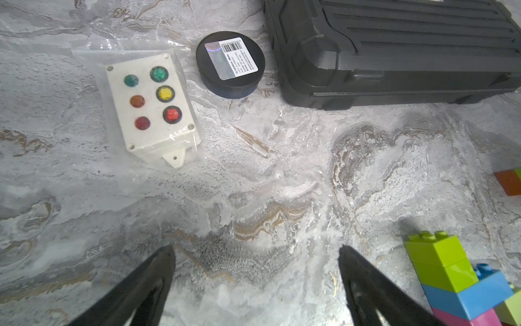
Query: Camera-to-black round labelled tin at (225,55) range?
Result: about 21.9 cm
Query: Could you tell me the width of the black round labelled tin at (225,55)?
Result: about 7.9 cm
